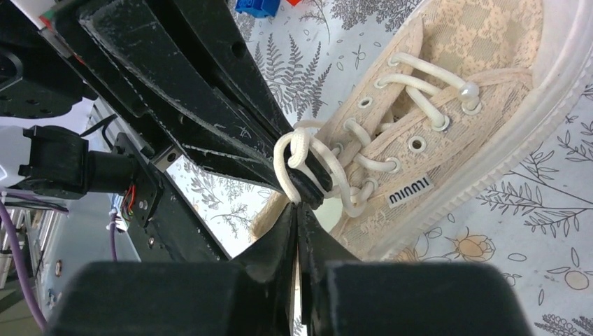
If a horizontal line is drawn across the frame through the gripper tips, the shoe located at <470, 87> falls above it.
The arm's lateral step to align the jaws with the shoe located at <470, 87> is 8.2 cm to the right.
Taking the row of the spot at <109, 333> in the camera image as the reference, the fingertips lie above it.
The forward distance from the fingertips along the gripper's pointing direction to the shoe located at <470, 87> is 4.0 cm.
